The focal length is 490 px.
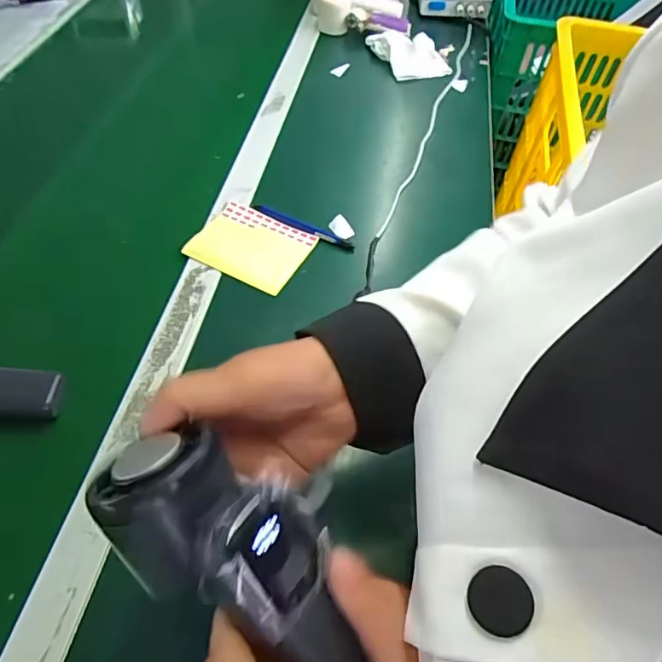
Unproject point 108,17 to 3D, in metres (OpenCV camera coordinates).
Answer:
(-0.478, -0.675, 1.062)

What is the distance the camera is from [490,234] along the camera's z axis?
31.4cm

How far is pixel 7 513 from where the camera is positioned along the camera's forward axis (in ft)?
2.33

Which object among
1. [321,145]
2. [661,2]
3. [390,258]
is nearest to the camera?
[321,145]

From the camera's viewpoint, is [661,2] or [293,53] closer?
[293,53]

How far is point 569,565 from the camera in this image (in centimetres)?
14.6

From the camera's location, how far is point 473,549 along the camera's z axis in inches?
6.28

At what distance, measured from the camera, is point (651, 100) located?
0.16m

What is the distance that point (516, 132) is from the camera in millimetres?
966

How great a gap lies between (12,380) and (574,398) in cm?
44.3

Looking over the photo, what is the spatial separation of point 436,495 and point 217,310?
0.36m

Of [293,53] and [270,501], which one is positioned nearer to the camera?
[270,501]

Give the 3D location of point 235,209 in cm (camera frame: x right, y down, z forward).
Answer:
(-11.4, -14.5, 59.0)

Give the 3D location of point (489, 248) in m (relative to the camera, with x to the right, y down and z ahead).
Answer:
(0.098, -0.051, 0.305)

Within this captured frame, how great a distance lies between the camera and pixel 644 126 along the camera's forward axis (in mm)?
165

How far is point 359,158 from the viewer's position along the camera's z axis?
0.67 meters

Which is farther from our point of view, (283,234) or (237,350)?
(283,234)

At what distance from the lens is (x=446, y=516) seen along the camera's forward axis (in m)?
0.17

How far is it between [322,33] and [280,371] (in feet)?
2.67

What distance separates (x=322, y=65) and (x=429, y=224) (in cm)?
33.2

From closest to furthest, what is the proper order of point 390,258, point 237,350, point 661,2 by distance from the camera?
point 237,350 → point 390,258 → point 661,2

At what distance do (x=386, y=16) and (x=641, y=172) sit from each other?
85.5cm

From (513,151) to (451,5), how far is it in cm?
28.8
